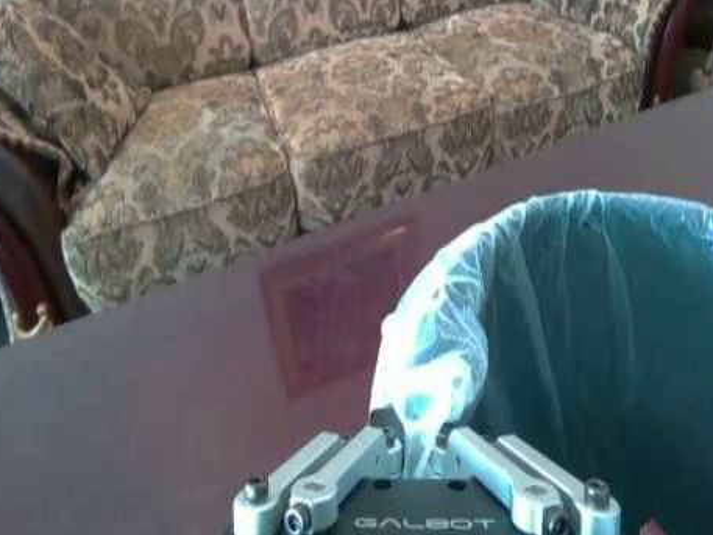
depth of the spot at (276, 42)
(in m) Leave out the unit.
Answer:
1.68
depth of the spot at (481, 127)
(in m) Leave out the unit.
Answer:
1.35
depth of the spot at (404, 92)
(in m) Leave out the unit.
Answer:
1.37
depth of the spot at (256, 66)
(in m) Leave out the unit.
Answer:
1.69
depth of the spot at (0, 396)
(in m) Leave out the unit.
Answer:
0.75
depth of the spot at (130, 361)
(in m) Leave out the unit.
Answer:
0.77
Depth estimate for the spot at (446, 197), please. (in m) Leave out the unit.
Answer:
0.97
